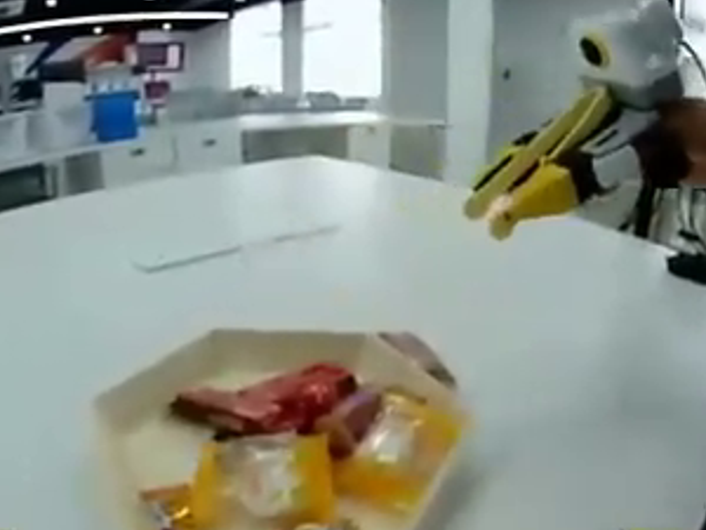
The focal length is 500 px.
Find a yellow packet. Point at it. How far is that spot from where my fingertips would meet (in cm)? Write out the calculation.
Where the fingertips would meet: pixel (301, 520), depth ≈ 12.4 cm
Yellow packet: pixel (410, 439), depth ≈ 25.4 cm
Ahead = object depth - fingertip depth = 25.4 - 12.4 = 13.0 cm
Right of the fingertips ≈ 5.5 cm
Down from the fingertips ≈ 0.8 cm
Distance = sqrt(ahead^2 + right^2 + down^2) = sqrt(13.0^2 + 5.5^2 + 0.8^2) = 14.1 cm
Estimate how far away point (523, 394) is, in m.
0.34
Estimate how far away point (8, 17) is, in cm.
464.1
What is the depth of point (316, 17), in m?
5.55
